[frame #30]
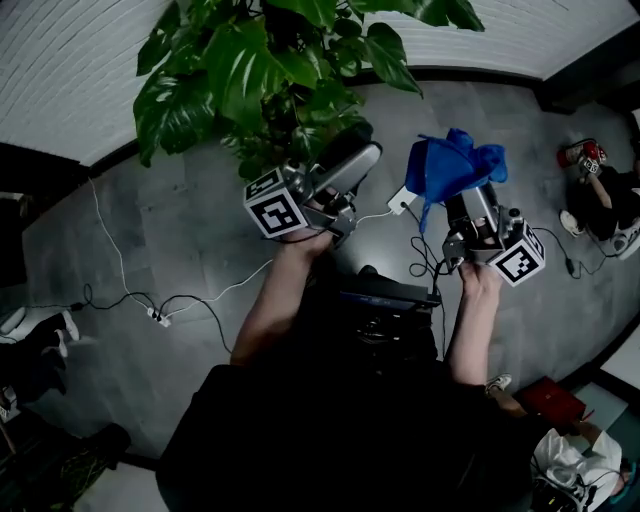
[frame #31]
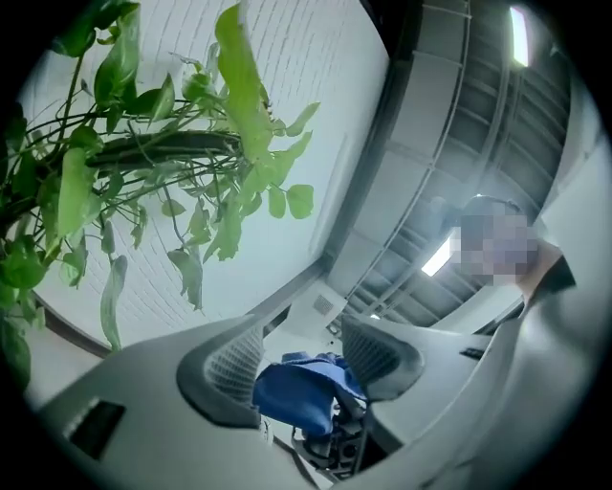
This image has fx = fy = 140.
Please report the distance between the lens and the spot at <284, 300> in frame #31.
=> 7.3 feet.
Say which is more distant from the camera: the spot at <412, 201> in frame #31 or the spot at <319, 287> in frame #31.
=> The spot at <319, 287> in frame #31.
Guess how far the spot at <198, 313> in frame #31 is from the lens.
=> 3.7 feet.
